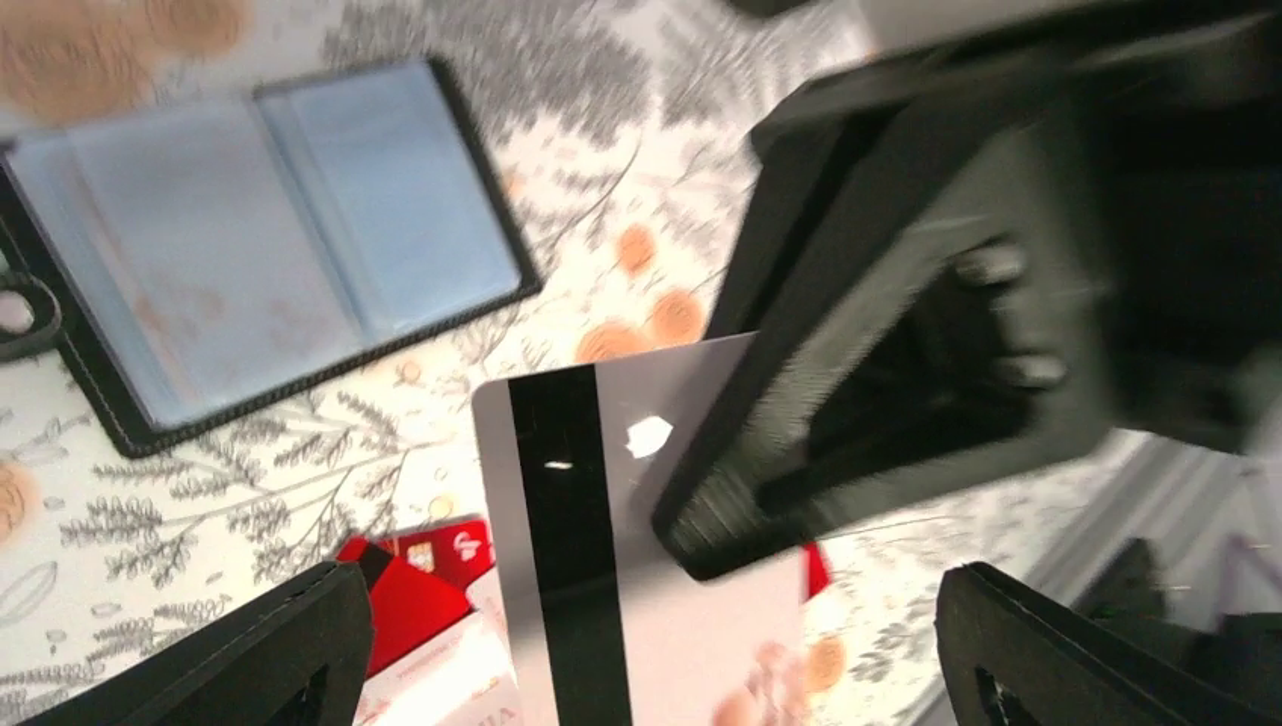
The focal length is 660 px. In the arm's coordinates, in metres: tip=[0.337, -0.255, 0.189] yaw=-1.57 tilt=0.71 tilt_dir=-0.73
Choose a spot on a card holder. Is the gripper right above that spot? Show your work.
Card holder: pixel (265, 235)
Going straight down, the gripper lands at: (626, 583)
Error right in the image ~ -0.057 m
Error up in the image ~ 0.088 m
Image right, in the arm's axes = (cos(yaw), sin(yaw)) = (cos(-1.57), sin(-1.57)) = (0.001, -1.000)
Image up, in the arm's axes = (-sin(yaw), cos(yaw)) = (1.000, 0.001)
Move = error right * image right + error up * image up = -0.057 * (0.001, -1.000) + 0.088 * (1.000, 0.001) = (0.088, 0.057) m
Goal = tip + move = (0.337, -0.255) + (0.088, 0.057) = (0.425, -0.198) m
Length of the move = sqrt(0.088**2 + 0.057**2) = 0.105 m
Lined up (within 0.02 m)? 0.105 >= 0.02, so no
